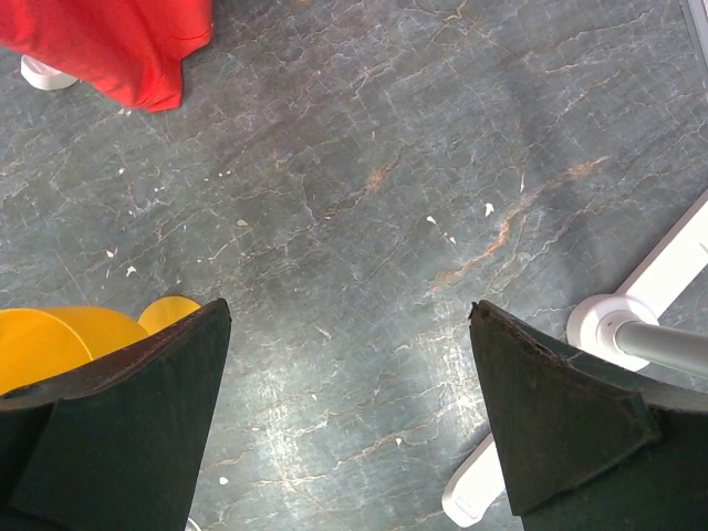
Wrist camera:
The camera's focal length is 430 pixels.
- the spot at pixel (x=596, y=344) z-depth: 32 cm.
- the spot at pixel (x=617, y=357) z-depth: 31 cm.
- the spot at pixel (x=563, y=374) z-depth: 9 cm.
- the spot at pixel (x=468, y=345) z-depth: 35 cm.
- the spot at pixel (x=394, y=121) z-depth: 36 cm.
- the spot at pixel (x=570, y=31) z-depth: 35 cm.
